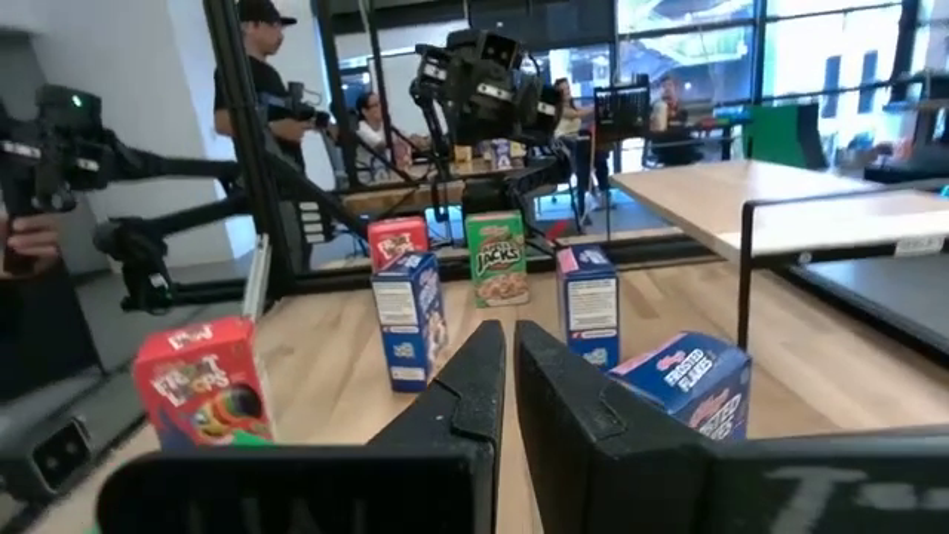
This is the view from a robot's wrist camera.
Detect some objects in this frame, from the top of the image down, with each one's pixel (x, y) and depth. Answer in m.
blue cereal box: [586, 278], 0.381 m
blue cereal box: [408, 298], 0.439 m
blue cereal box: [702, 380], 0.220 m
red cereal box: [202, 383], 0.354 m

